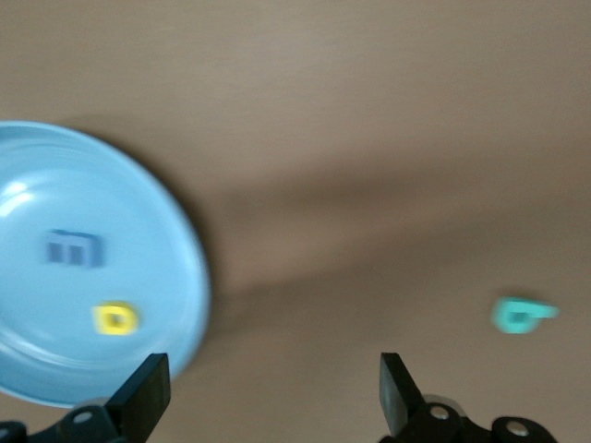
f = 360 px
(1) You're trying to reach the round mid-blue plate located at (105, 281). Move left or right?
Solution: left
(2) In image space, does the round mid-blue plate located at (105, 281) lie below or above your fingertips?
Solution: above
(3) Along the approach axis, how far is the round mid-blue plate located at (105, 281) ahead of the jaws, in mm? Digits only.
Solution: 85
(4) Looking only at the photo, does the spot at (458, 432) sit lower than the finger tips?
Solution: yes
